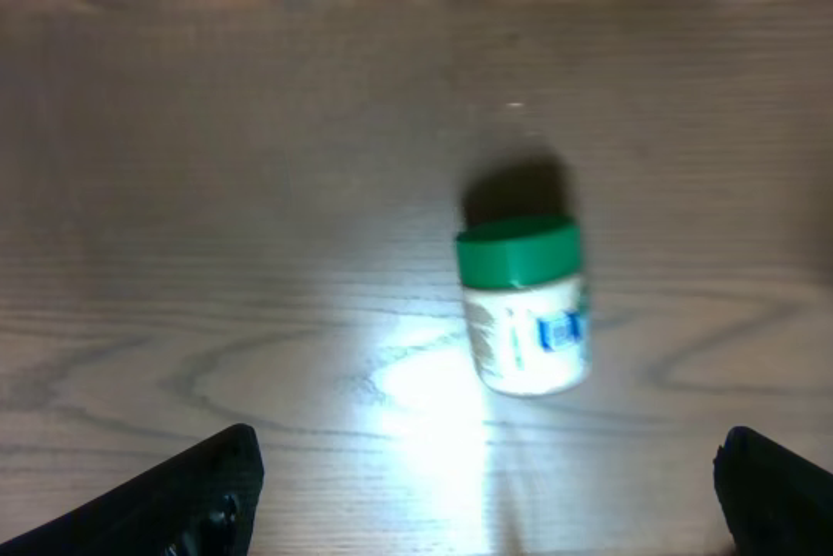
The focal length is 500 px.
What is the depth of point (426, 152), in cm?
28.3
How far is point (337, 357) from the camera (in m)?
0.314
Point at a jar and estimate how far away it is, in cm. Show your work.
Pixel: (523, 317)
Opposite edges: (464, 313), (584, 300)
Size in the image = √((584 - 464)² + (313 - 300)²) = 121 px
Physical size ≈ 6.0 cm
Depth = focal length × physical size / size in the image = 500 × 6.0 / 121 = 24.8 cm
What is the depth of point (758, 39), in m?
0.276
